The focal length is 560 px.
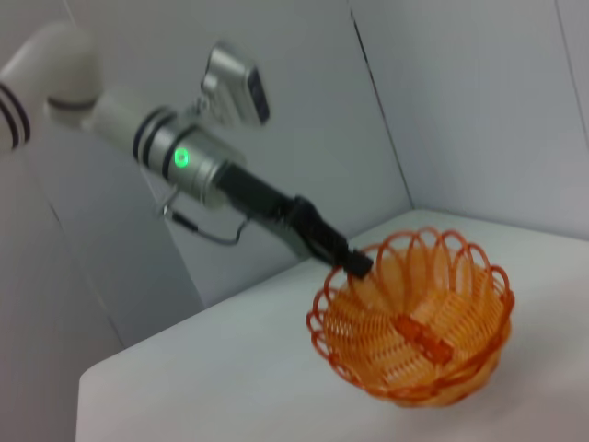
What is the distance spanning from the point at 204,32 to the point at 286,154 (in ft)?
0.718

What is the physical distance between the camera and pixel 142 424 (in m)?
0.611

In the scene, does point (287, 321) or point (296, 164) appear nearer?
point (287, 321)

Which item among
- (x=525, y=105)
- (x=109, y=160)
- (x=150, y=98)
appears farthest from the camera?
(x=109, y=160)

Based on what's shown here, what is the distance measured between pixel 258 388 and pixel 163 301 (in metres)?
0.667

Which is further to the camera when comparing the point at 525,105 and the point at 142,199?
the point at 142,199

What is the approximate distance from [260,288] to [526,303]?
43.2cm

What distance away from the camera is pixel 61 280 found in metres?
1.137

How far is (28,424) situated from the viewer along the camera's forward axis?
1.165m

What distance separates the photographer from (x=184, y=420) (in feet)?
1.919

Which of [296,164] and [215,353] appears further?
[296,164]

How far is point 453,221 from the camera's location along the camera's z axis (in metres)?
0.847

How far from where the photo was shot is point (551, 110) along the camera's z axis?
23.82 inches

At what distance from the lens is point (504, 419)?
0.419 meters

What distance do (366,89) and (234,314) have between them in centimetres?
42.4

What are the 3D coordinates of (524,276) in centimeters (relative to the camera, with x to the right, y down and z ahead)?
(24.3, 5.9, 61.1)

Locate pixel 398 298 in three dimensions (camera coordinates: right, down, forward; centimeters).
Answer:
(8.8, 6.9, 50.1)

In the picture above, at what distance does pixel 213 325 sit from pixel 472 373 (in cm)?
47.6

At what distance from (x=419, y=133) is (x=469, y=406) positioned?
1.670 ft

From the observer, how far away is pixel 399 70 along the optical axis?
33.05 inches

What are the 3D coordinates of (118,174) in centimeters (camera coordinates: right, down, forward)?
(-36.9, -9.7, 113.4)

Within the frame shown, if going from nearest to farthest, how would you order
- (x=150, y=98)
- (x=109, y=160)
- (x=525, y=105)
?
1. (x=525, y=105)
2. (x=150, y=98)
3. (x=109, y=160)

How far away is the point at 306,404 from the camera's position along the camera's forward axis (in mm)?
529
